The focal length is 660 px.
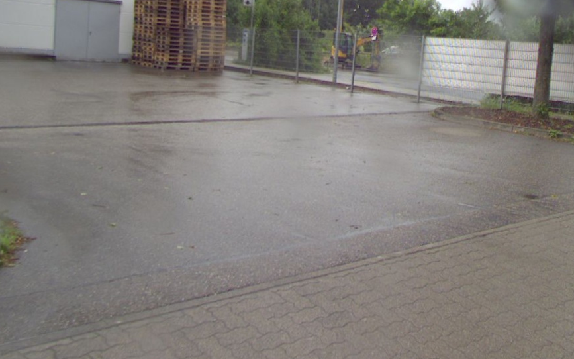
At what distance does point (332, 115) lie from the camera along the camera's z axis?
13.3 metres

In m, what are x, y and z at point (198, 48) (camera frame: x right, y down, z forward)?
(-3.16, -4.52, 23.22)

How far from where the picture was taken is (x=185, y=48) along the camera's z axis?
23589 mm

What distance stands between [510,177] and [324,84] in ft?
45.0

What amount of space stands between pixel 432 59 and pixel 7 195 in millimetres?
13319

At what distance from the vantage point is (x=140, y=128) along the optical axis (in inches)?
391

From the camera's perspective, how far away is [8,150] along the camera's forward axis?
767 centimetres

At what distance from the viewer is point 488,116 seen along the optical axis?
13395 mm

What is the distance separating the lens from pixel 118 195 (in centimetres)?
575

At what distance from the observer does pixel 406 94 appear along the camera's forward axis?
18.7 meters

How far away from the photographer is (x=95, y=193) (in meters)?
5.73

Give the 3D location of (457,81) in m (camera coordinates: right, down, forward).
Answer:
(4.35, -2.39, 16.40)

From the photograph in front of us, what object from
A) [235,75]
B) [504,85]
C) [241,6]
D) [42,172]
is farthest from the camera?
[241,6]

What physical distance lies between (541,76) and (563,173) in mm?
6199

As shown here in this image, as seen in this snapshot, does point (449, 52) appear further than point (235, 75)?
No

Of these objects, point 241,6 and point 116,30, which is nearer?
point 116,30

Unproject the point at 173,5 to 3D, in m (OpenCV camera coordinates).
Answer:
(-4.10, -6.06, 23.42)

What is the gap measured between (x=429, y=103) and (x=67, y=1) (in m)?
14.0

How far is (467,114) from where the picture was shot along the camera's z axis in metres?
13.6

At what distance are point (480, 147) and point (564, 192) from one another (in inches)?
124

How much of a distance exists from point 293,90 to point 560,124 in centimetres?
762

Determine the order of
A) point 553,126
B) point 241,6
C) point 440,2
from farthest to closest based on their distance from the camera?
point 440,2, point 241,6, point 553,126
